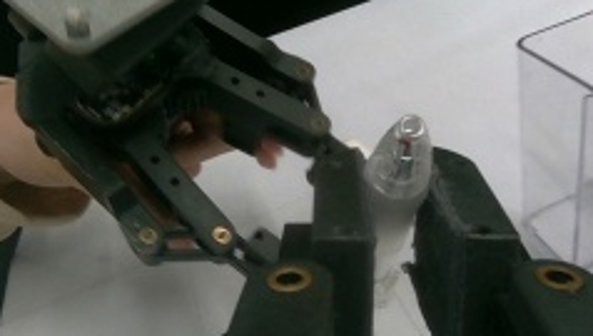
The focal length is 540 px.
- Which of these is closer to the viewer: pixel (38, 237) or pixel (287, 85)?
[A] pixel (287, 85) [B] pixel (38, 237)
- A
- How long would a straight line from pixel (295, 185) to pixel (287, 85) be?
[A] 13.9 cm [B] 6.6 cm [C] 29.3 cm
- A
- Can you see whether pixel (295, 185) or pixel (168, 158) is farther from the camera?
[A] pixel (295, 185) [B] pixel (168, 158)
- A
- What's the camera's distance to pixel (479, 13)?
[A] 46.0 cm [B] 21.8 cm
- A
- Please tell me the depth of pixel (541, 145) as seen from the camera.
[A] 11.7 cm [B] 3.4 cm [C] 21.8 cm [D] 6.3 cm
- C
